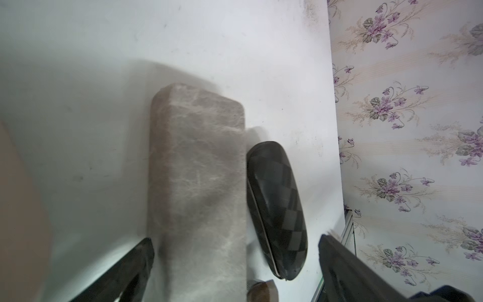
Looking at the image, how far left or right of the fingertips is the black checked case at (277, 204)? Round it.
4 cm right
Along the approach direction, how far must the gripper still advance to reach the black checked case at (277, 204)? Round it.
about 7 cm
